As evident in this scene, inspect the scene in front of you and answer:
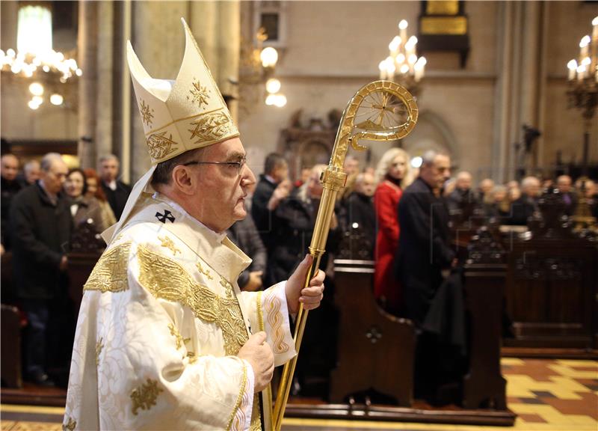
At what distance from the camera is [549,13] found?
15477 mm

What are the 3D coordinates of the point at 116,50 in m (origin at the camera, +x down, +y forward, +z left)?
(-2.08, 7.94, 2.30)

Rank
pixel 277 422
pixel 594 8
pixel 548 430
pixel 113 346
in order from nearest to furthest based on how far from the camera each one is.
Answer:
pixel 113 346 → pixel 277 422 → pixel 548 430 → pixel 594 8

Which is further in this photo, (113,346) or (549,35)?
(549,35)

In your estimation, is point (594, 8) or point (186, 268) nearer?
point (186, 268)

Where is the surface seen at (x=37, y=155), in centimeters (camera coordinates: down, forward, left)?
(-160, 1667, 693)

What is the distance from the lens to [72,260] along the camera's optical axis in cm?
456

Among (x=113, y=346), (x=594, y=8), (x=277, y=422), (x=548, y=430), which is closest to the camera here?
(x=113, y=346)

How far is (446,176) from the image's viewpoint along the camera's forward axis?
4.64 meters

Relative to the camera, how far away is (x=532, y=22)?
15352 mm

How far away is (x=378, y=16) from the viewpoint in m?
16.3

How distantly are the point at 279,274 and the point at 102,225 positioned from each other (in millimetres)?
1534

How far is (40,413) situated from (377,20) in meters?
14.1

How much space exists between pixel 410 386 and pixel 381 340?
0.39 meters

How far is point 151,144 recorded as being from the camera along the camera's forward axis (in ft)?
6.20

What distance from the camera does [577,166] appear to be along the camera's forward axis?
47.1ft

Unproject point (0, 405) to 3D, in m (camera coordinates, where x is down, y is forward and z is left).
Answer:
(1.36, 4.52, 2.15)

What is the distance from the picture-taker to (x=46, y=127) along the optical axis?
54.2 feet

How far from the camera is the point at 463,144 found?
54.3 feet

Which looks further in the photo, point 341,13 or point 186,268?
point 341,13

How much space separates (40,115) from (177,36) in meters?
11.8

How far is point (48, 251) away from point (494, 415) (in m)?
3.42

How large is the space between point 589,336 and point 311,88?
11441mm
